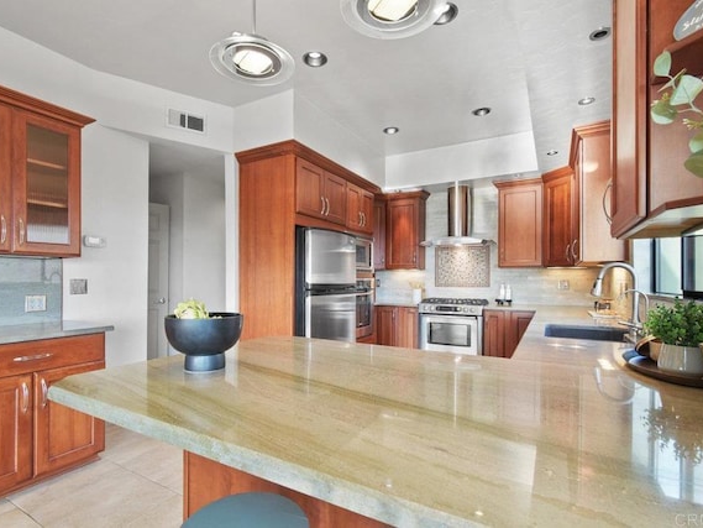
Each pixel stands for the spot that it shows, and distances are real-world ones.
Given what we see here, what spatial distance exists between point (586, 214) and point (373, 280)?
2564 millimetres

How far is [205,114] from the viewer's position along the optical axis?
130 inches

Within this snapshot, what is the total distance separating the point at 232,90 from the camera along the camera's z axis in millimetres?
3127

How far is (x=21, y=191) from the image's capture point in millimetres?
2151

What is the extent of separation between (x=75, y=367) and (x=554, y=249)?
4.26 metres

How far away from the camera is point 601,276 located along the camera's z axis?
1.91 metres

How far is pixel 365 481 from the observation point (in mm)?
544

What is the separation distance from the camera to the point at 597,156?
255 cm

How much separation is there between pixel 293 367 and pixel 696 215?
4.00 feet

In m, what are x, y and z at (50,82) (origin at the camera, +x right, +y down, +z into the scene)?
(-2.14, -1.29, 2.53)

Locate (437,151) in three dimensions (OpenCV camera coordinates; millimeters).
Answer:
(1088, -1426, 4679)

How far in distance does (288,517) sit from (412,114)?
3562mm

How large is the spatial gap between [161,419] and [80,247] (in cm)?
239

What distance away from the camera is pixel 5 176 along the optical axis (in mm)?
2078

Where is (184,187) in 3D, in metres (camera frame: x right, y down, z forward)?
(-1.99, -0.91, 4.29)

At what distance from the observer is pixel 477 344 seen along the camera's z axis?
4.26 m

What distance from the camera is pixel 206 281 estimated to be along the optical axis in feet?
14.9

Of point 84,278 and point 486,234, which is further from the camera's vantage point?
point 486,234

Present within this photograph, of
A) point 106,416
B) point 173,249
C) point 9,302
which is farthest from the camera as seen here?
point 173,249

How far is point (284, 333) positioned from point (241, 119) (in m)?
2.01

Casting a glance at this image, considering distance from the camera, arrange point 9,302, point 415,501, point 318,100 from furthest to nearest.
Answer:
point 318,100 > point 9,302 > point 415,501

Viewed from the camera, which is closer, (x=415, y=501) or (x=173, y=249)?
(x=415, y=501)
